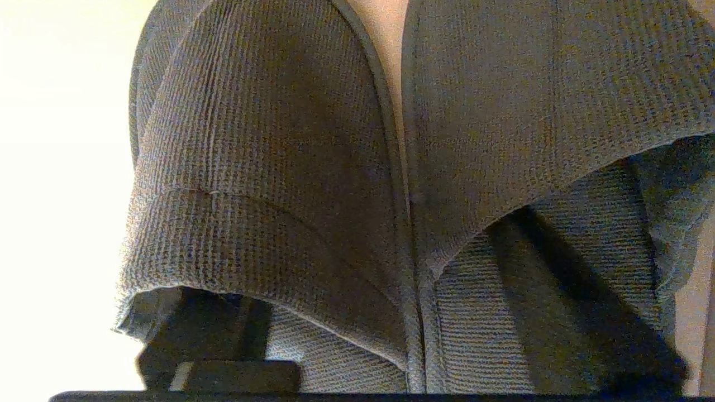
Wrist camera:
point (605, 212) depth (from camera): 0.131 metres
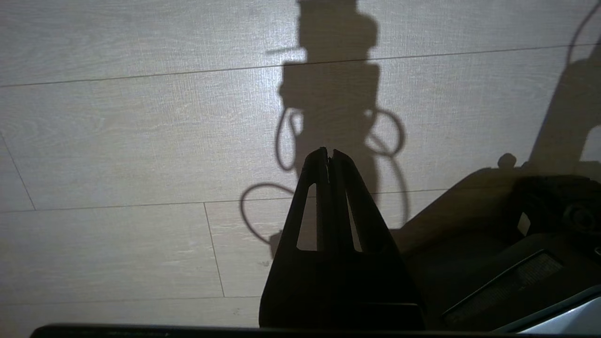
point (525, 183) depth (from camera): 0.451 metres
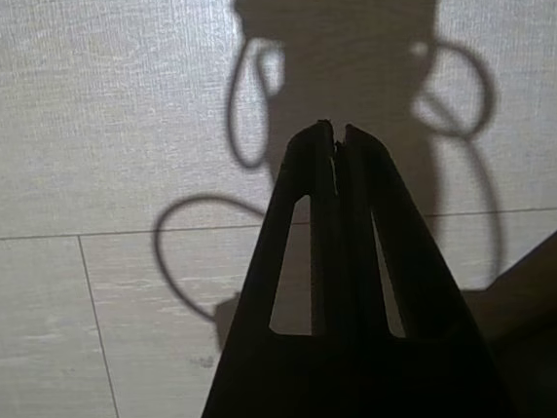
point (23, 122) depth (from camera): 0.453 metres
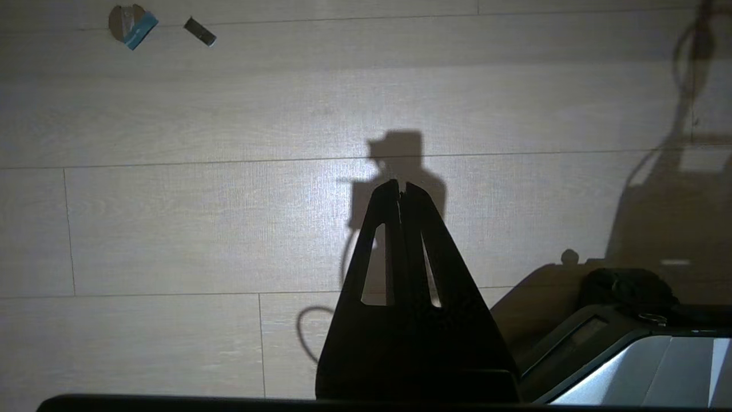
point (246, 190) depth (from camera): 0.549 metres
